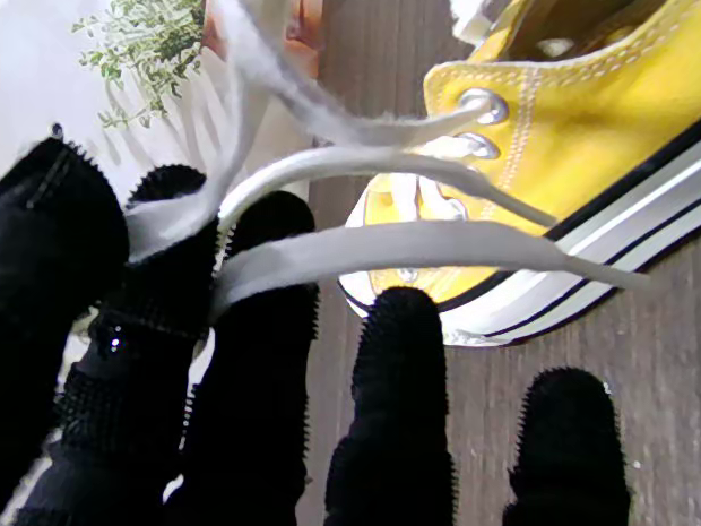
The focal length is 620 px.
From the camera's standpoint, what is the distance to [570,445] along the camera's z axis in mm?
119

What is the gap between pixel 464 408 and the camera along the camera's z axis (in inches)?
9.73

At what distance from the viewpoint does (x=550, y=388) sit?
0.417ft

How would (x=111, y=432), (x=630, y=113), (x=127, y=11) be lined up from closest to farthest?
(x=111, y=432) → (x=630, y=113) → (x=127, y=11)

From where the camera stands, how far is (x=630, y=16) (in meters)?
0.147

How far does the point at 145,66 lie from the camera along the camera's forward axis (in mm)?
495

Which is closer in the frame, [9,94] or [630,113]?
[630,113]

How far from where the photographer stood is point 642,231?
0.159 metres

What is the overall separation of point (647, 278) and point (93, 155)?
0.419m

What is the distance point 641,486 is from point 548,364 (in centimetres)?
4.4

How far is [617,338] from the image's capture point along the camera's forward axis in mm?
185

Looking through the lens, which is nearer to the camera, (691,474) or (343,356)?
(691,474)

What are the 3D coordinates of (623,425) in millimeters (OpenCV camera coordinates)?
(68, 41, 178)

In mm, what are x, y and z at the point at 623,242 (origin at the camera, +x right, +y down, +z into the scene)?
(62, -5, 161)

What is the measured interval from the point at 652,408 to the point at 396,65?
0.249m

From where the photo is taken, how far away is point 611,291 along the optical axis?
0.611 feet

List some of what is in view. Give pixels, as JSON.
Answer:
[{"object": "white lace", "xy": [372, 247]}]

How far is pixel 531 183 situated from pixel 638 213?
2.2 cm
